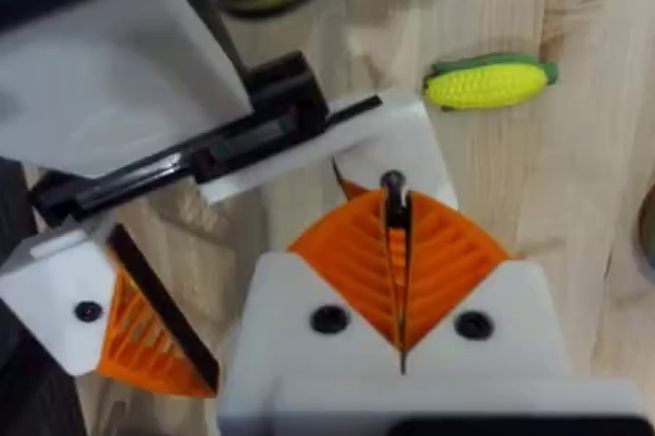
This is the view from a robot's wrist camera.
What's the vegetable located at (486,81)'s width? 0.039 m
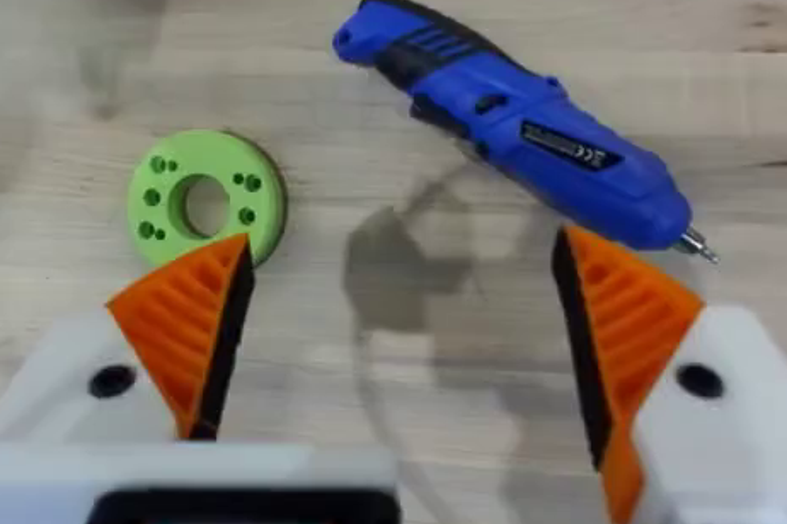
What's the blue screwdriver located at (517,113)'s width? 0.052 m
